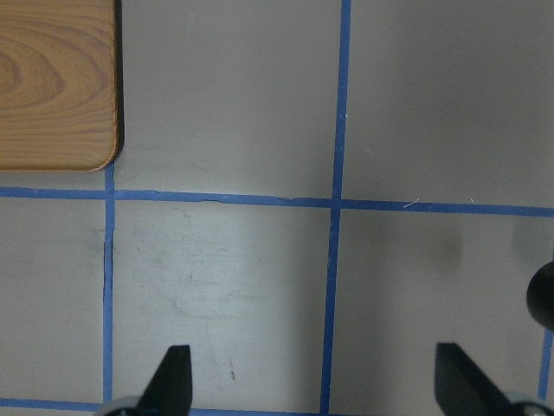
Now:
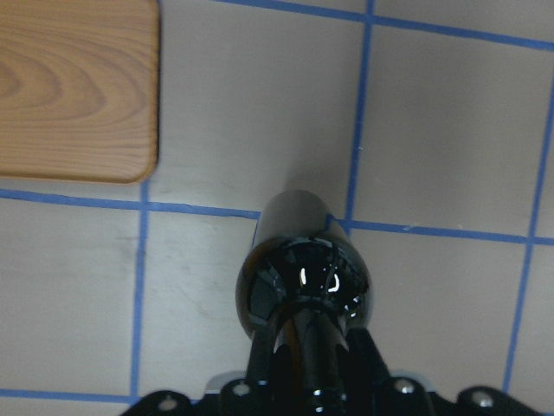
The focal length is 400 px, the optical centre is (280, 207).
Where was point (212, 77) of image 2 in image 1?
[174, 50]
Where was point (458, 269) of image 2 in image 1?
[473, 252]
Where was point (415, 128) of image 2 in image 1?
[407, 89]
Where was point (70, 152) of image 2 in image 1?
[31, 140]
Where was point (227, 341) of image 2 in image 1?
[207, 343]
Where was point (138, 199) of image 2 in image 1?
[104, 188]
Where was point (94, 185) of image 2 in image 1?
[57, 174]
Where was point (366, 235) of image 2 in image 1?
[359, 216]
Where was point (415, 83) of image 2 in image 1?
[404, 38]
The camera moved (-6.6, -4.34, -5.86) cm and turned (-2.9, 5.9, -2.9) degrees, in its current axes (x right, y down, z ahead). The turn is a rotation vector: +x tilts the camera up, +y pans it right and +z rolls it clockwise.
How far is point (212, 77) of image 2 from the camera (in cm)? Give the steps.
Match in image 1: (174, 50)
Lens distortion: small
Corrected for the turn = (174, 50) rotated by (2.9, -5.9, 2.9) degrees = (135, 14)
Disparity in x = 135 - 212 = -77 px
Pixels from centre = 135 - 280 = -145 px
Depth = (focal length × move right - pixels from centre × move ahead) / disparity = (400 × (-6.6) - (-145) × (-5.86)) / (-77) = (-2640 - 849.7) / (-77) = -3489.7 / (-77) = 45.3 cm
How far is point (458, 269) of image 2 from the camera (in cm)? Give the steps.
Match in image 1: (473, 252)
Lens distortion: small
Corrected for the turn = (473, 252) rotated by (2.9, -5.9, 2.9) degrees = (422, 238)
Disparity in x = 422 - 458 = -36 px
Pixels from centre = 422 - 280 = 142 px
Depth = (focal length × move right - pixels from centre × move ahead) / disparity = (400 × (-6.6) - 142 × (-5.86)) / (-36) = (-2640 - (-832.12)) / (-36) = -1807.88 / (-36) = 50.2 cm
